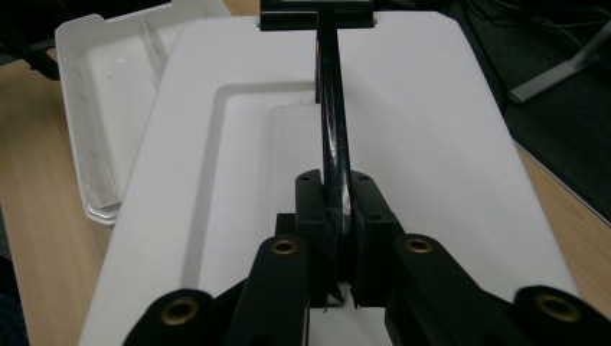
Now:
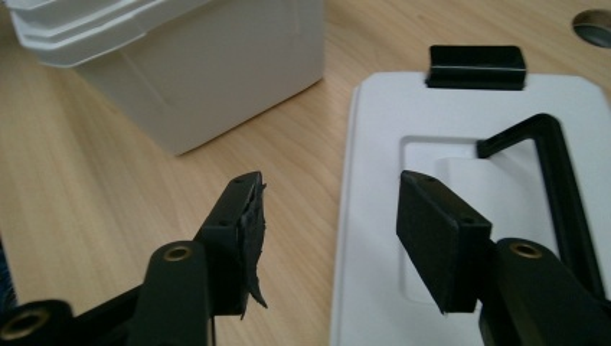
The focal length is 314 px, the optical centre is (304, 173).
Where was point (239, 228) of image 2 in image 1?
on the gripper
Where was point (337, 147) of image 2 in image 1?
hidden
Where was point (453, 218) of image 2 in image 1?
on the gripper
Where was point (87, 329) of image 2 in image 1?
on the gripper
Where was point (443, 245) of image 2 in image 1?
on the gripper
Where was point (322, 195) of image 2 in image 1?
hidden
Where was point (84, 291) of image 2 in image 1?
out of view
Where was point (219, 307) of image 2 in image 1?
on the gripper
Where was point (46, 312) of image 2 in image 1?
on the gripper
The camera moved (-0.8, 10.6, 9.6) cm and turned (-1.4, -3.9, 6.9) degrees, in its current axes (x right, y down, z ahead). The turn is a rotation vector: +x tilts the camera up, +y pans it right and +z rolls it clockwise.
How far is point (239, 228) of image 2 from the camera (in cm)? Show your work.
Match in image 1: it moves with the camera, so can't triangulate
Depth by eye ≈ 7.6 cm
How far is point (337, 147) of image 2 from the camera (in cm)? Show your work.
Match in image 1: hidden, so can't triangulate
Depth by eye ≈ 25.5 cm
